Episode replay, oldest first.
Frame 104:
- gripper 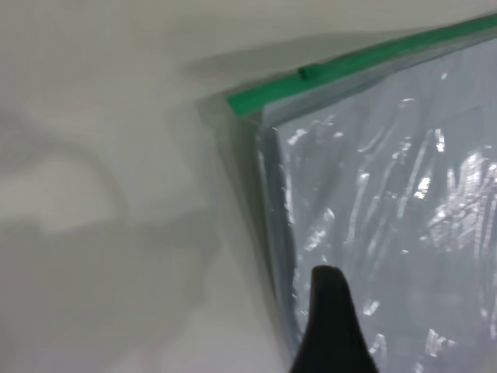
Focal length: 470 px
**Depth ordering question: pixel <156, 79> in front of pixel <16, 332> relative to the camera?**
Nope.

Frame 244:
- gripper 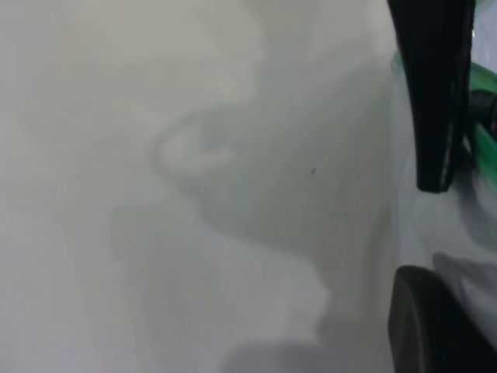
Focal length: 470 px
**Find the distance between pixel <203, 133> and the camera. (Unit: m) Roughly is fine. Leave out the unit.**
0.29

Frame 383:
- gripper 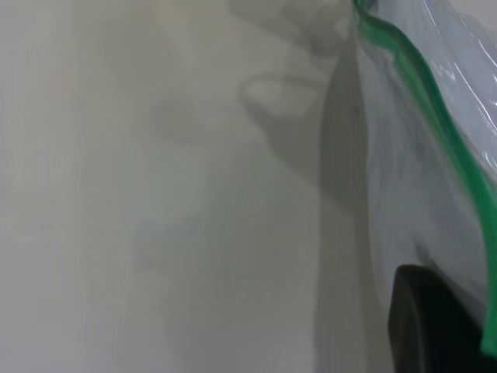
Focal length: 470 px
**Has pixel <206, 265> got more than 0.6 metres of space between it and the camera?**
Nope.

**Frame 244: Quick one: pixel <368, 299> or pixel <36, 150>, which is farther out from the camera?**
pixel <36, 150>

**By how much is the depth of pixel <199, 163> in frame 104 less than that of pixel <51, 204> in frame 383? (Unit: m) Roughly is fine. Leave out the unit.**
0.07

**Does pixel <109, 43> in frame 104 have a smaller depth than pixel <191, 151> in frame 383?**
Yep.

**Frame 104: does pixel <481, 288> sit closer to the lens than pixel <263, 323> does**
Nope.

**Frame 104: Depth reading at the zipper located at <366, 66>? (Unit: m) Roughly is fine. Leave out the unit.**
0.28

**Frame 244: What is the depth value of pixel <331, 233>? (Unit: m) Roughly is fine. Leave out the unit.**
0.25

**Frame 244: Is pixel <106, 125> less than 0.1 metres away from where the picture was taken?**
Nope.

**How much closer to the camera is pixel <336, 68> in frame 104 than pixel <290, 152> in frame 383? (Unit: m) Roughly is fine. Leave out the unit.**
0.04

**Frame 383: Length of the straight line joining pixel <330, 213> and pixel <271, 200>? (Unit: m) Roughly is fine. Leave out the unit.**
0.04

